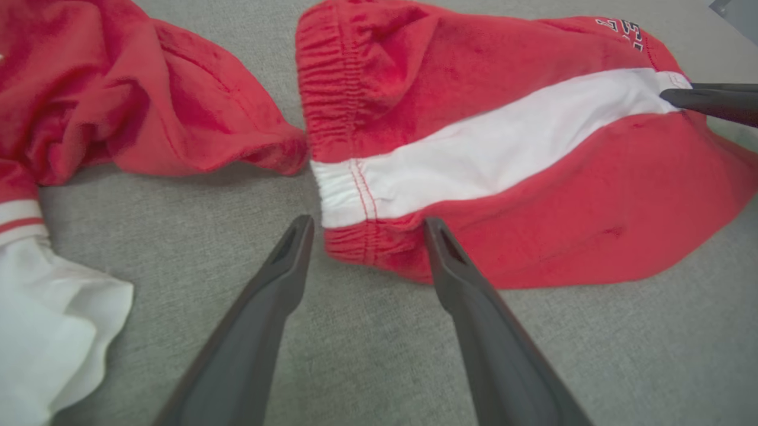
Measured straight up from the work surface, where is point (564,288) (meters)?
0.000
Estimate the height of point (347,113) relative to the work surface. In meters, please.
0.056
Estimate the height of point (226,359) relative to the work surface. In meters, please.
0.066
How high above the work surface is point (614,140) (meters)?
0.030
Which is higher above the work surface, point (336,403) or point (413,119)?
point (413,119)
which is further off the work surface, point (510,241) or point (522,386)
point (522,386)
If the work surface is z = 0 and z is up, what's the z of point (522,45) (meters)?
0.060
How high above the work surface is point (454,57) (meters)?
0.060
